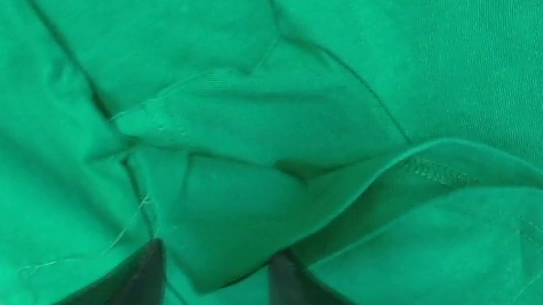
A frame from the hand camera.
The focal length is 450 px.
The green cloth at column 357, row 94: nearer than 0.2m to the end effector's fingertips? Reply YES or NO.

YES.

